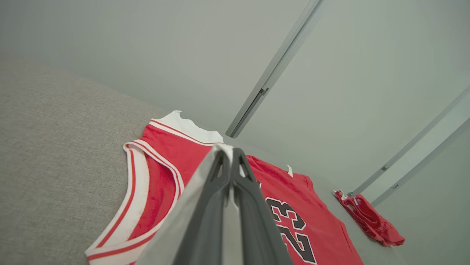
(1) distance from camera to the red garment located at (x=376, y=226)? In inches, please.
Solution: about 17.5 inches
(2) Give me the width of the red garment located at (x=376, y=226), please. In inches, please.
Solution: about 2.3 inches
